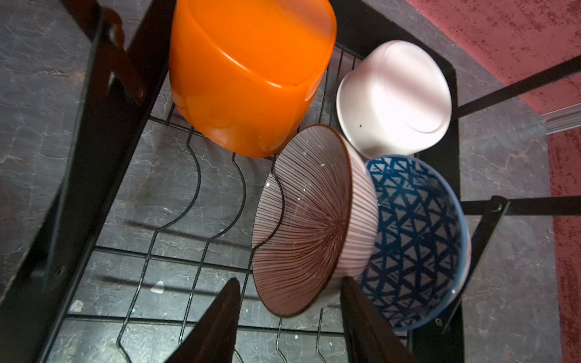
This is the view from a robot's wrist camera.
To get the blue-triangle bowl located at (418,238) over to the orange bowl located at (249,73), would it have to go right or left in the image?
left
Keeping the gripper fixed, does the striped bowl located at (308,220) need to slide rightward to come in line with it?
no
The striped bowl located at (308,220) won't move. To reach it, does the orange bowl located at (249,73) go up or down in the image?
down
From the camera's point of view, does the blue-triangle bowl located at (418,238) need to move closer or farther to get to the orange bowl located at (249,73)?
closer
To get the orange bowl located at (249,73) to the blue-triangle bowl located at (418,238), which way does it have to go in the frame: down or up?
down
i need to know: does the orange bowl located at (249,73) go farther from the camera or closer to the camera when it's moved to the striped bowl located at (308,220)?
farther
